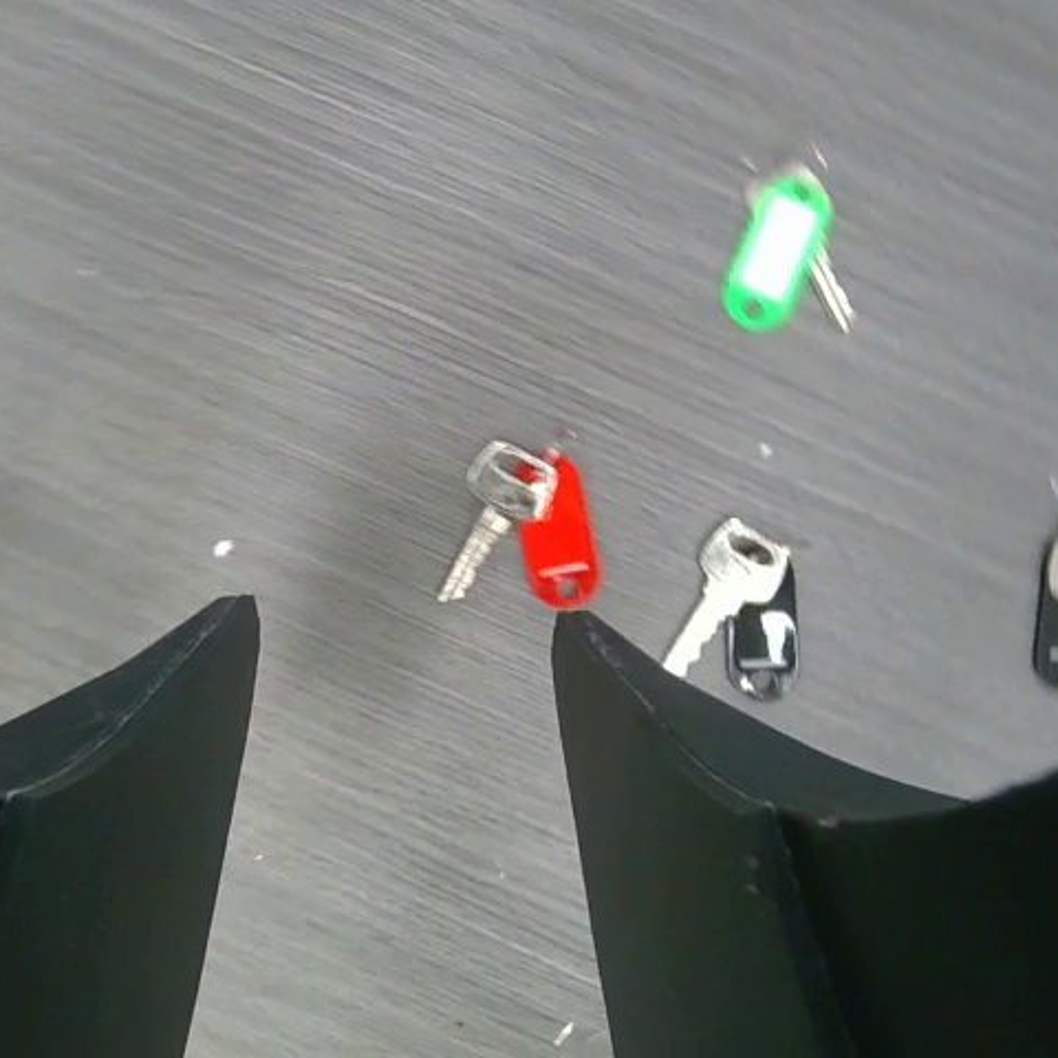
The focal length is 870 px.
Q: The green key seen at (787, 232) is the target. Which way does the red key seen at (560, 552) have to move in the image to reach it, right or left?
A: right
Q: Does the green key seen at (787, 232) need to move down or up in the image so that it reaches the black key seen at (761, 633)?
A: down
Q: To head to the green key seen at (787, 232), should the red key seen at (560, 552) move down or up in the image?
A: up
Q: As the image shows it, is the red key seen at (560, 552) left or right of the black key seen at (761, 633)?
A: left
Q: Would you say the green key seen at (787, 232) is narrower than 1.3 centimeters? Return a boolean.
A: False
